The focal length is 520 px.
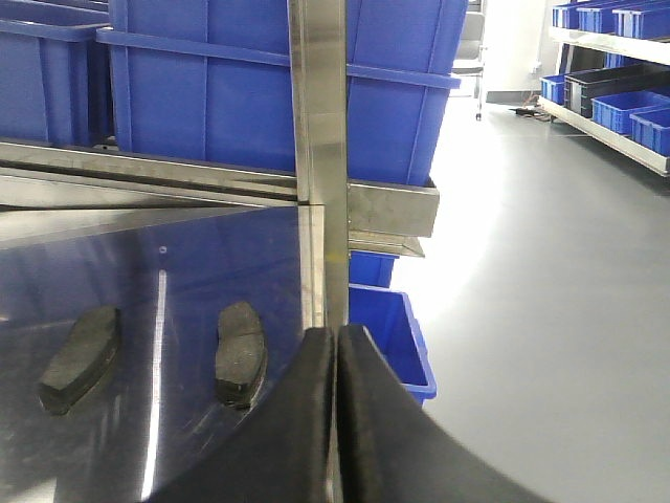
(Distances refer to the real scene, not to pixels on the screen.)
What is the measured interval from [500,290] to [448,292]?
0.187 meters

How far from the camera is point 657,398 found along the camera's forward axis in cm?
135.2

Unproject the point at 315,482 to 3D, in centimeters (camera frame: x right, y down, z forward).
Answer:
(-0.2, 2.9, 6.1)

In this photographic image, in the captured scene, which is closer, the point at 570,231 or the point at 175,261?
the point at 175,261

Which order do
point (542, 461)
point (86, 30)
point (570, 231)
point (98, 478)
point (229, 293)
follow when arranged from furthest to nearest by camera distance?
point (570, 231) > point (542, 461) > point (86, 30) > point (229, 293) > point (98, 478)

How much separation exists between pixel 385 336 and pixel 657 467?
0.674m

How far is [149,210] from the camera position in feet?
2.246

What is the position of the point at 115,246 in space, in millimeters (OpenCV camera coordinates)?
(-231, 12, 544)

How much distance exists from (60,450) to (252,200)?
1.462 ft

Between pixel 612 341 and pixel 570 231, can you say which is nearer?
pixel 612 341

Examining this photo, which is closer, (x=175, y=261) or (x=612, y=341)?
(x=175, y=261)

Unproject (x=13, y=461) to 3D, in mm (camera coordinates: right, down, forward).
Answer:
(-186, 131, 298)

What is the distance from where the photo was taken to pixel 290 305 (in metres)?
0.438

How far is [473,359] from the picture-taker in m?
1.516

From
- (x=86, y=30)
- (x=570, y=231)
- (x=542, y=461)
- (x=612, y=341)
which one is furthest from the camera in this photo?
(x=570, y=231)

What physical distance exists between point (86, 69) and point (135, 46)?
8.5cm

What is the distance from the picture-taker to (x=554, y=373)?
1461 millimetres

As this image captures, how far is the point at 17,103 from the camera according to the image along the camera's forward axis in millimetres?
710

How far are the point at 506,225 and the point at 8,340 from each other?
211.8 cm

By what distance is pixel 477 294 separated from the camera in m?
1.807

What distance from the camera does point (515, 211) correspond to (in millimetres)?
2396

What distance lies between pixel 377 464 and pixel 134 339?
376 millimetres

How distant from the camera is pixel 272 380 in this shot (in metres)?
0.351
